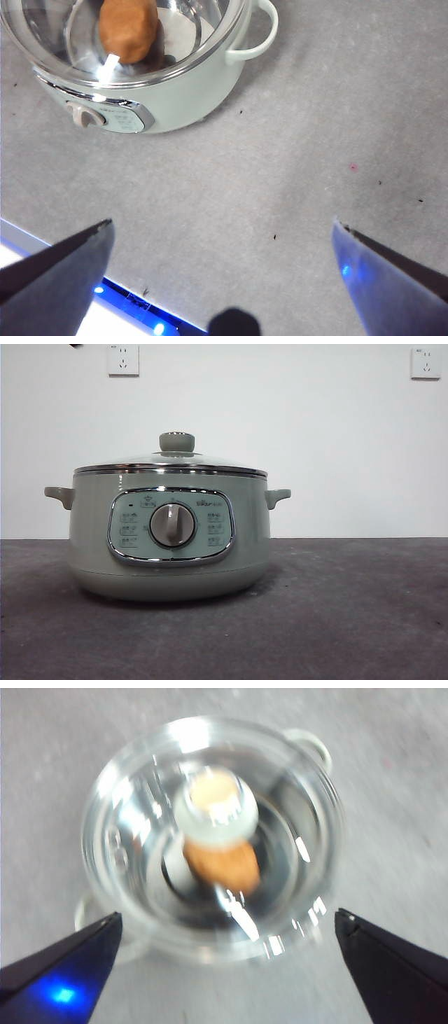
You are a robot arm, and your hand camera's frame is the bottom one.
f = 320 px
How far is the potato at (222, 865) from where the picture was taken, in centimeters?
33.7 centimeters
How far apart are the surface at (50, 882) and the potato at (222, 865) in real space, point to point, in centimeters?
25.1 centimeters
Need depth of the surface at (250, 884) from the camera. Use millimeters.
378 millimeters
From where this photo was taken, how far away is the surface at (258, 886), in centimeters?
39.0 centimeters
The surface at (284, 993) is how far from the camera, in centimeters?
38.0 centimeters
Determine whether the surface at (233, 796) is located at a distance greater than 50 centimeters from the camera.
nope
